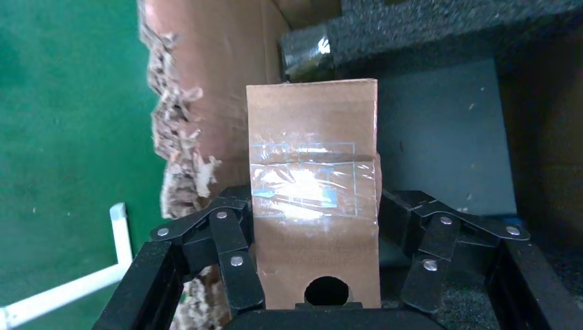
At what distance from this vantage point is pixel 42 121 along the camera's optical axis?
39.8 centimetres

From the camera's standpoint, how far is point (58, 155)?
395mm

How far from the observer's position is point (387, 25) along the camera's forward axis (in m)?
0.290

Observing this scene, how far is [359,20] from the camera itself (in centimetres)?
29.6

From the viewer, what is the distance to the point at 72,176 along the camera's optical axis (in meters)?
0.394

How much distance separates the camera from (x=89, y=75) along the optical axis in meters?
0.383

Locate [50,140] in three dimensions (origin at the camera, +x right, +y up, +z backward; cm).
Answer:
(-32.3, 3.8, -39.6)

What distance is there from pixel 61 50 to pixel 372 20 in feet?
1.292

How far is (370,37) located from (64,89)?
39.0cm

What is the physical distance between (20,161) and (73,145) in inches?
3.23

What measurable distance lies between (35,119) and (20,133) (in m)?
0.029

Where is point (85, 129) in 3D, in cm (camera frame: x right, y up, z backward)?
(-27.1, 5.1, -38.9)

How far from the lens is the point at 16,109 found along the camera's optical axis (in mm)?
403

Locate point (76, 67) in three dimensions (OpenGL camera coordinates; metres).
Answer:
(-0.281, 0.132, -0.386)

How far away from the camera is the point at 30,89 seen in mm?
399

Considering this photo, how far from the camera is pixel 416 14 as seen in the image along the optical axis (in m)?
0.282
